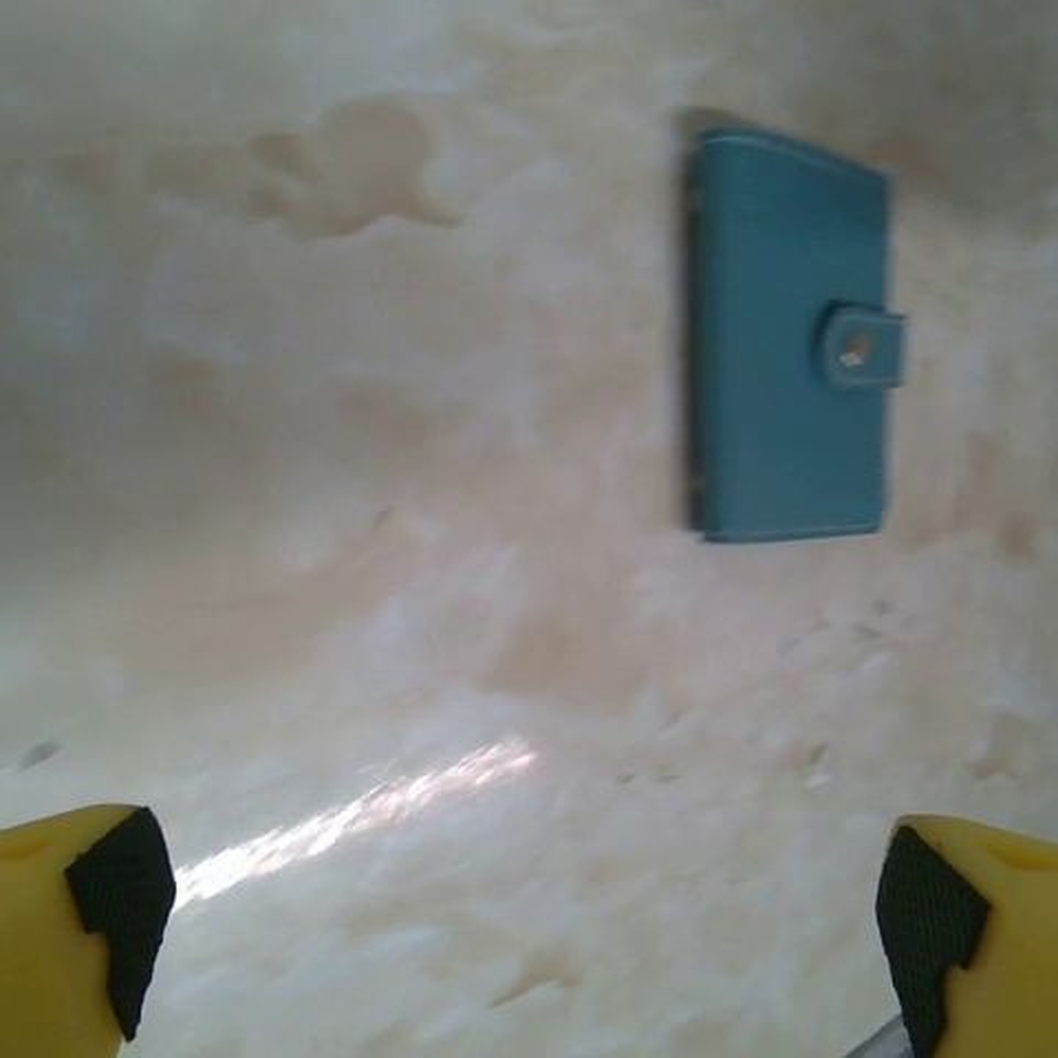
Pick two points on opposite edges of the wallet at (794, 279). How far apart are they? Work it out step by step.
Physical size ≈ 10.5 cm
Edges: (794, 139), (794, 538)
Size in the image = 538 − 139 = 399 px
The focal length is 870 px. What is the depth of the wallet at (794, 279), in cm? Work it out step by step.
Depth = focal length × physical size ÷ size in the image = 870 × 10.5 ÷ 399 = 22.9 cm
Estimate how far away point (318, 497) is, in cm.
17.7
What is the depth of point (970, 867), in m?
0.077
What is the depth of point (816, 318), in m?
0.234
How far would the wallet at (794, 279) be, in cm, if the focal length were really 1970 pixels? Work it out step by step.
Depth = focal length × physical size ÷ size in the image = 1970 × 10.5 ÷ 399 = 51.8 cm
